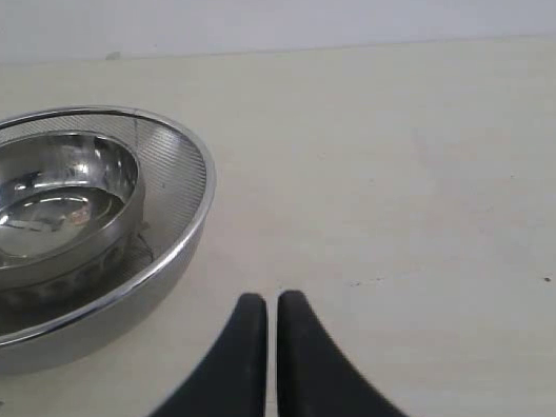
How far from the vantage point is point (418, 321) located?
31.8 cm

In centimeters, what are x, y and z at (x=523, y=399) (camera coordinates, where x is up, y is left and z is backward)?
(-9.9, -12.7, -27.7)

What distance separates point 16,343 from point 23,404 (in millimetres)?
82

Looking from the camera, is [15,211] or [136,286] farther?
[15,211]

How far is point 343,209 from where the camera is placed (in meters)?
0.40

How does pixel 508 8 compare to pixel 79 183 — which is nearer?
pixel 79 183

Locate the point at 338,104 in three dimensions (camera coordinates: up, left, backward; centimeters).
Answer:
(10.8, -6.3, -53.7)

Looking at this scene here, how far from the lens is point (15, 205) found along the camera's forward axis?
0.36m

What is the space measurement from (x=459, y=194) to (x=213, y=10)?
14.96 inches

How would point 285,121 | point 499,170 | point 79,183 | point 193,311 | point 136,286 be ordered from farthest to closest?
point 285,121 → point 499,170 → point 79,183 → point 193,311 → point 136,286

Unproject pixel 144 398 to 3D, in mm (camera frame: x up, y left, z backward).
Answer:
(-103, 72, -287)

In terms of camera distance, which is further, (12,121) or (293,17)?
(293,17)

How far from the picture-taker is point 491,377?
0.29m

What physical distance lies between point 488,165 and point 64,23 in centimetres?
51.3

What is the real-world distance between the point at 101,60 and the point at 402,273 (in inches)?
19.48

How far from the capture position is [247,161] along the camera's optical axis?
46.1 centimetres

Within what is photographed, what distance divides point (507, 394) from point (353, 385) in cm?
24.1

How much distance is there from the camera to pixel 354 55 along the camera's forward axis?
63.5 cm

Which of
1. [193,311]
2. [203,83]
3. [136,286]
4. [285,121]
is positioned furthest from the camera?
[203,83]

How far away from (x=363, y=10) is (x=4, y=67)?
455mm

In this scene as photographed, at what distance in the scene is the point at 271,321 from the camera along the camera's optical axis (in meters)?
0.10

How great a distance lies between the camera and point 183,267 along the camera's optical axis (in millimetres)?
299

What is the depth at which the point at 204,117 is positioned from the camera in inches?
20.79
